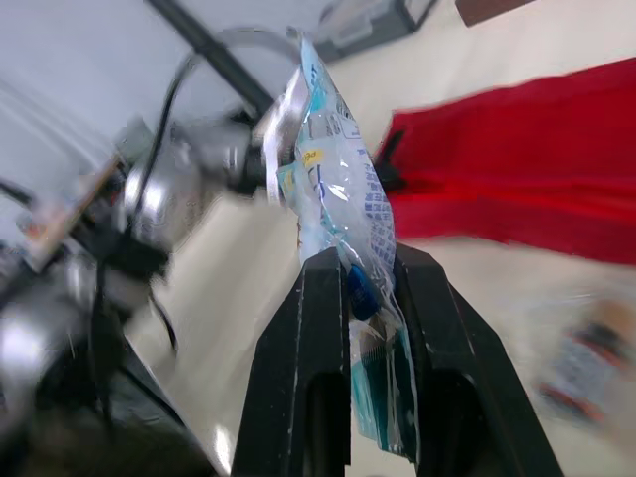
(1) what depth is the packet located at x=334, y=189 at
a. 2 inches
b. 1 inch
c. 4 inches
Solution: c
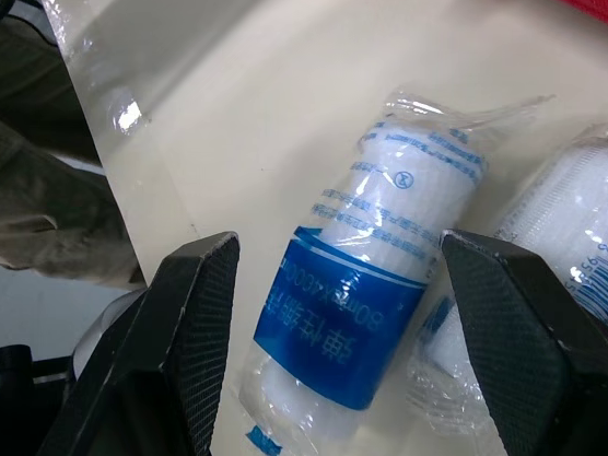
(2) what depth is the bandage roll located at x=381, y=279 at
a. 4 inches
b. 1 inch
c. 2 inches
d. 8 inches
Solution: a
